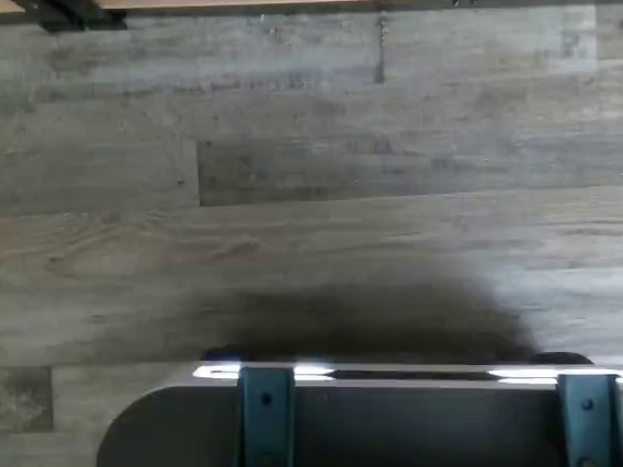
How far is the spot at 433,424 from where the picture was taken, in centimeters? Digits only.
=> 50.1
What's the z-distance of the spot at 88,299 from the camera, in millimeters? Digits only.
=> 849
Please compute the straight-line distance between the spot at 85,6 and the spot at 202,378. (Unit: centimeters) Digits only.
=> 47.2
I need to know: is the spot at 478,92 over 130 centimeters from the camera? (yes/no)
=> no
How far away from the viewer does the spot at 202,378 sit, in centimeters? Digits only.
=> 52.9
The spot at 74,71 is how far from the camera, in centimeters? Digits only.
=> 84.8
